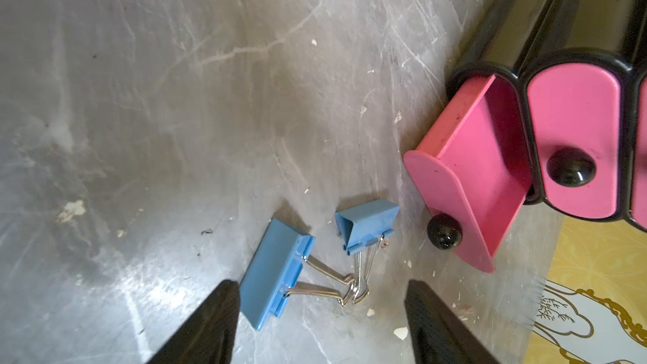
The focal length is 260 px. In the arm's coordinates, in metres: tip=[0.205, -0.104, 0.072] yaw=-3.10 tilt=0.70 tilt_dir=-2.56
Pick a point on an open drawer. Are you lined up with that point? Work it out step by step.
Open drawer: at (478, 165)
Where the gripper would land if lowered straight down: (248, 229)
Gap right in the image ≈ 0.270 m
Gap up in the image ≈ 0.006 m
Image right, in the arm's axes = (cos(yaw), sin(yaw)) = (cos(-3.10), sin(-3.10)) = (-0.999, -0.042)
Image up, in the arm's axes = (-sin(yaw), cos(yaw)) = (0.042, -0.999)
Move = gap right * image right + gap up * image up = 0.270 * (-0.999, -0.042) + 0.006 * (0.042, -0.999) = (-0.269, -0.017) m
Target = tip + move = (0.205, -0.104) + (-0.269, -0.017) = (-0.064, -0.121) m
Distance to move = sqrt((-0.269)^2 + (-0.017)^2) = 0.270 m
Lined up (within 0.02 m)? 0.270 >= 0.02, so no
